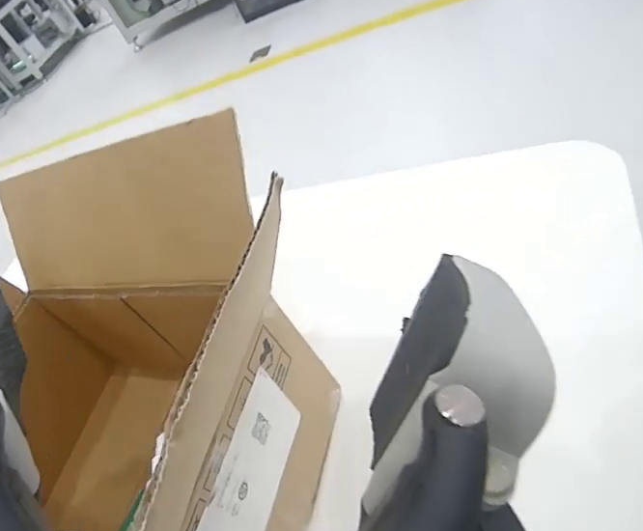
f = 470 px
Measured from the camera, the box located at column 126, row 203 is 34.2 cm away.
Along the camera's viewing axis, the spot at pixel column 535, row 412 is 9.0 cm out.
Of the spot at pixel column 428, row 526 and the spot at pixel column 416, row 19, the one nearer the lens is the spot at pixel column 428, row 526.
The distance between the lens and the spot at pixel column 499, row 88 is 160.5 cm.
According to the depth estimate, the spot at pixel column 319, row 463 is 37.4 cm from the camera.
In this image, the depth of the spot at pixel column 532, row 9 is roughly 181.1 cm.
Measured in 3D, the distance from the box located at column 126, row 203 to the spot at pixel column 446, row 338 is 31.0 cm.
